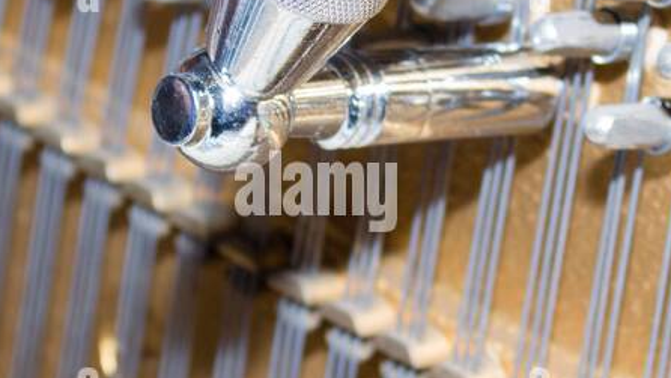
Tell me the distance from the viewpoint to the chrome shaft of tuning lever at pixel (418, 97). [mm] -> Around 529 millimetres.
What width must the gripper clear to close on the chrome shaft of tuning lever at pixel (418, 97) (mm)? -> Around 14 millimetres.
